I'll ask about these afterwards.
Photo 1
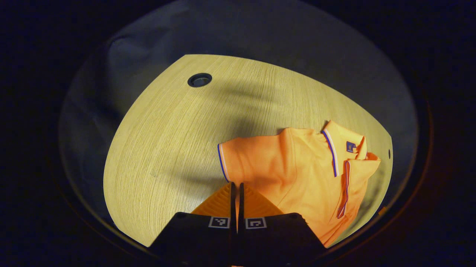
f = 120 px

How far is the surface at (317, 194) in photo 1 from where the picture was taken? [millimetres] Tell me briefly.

That's 150mm.

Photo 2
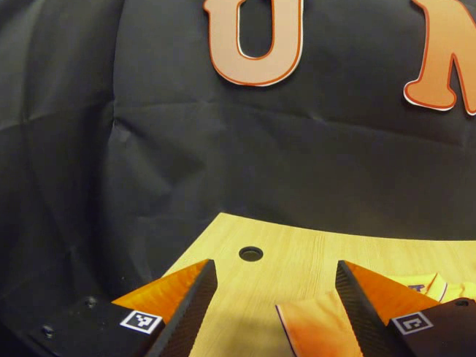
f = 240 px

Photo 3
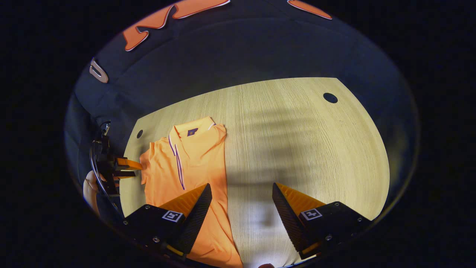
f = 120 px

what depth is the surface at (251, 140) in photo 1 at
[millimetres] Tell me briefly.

The surface at (251, 140) in photo 1 sits about 184mm away.

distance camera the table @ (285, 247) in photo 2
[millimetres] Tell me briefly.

517mm.

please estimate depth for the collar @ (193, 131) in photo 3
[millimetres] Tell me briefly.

I'd estimate 355mm.

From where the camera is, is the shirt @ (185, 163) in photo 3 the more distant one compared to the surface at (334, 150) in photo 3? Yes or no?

yes

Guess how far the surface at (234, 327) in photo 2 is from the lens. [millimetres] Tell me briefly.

312mm from the camera.

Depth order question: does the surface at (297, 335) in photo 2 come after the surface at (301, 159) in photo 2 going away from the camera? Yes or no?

no

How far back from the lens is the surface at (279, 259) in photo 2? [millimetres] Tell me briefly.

Close to 482mm.

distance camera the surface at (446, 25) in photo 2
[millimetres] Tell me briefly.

Close to 217mm.

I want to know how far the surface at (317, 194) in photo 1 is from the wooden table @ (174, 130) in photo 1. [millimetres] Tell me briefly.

Around 282mm, point to point.

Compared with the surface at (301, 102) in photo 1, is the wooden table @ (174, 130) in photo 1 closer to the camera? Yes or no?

yes

